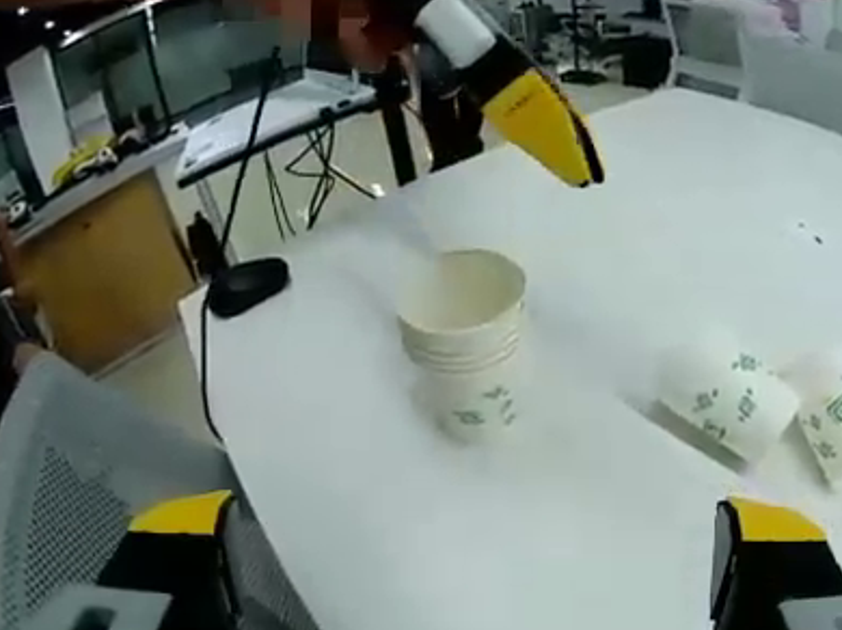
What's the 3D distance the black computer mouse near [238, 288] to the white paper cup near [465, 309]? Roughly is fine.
304 millimetres

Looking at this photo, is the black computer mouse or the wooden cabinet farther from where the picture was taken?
the wooden cabinet

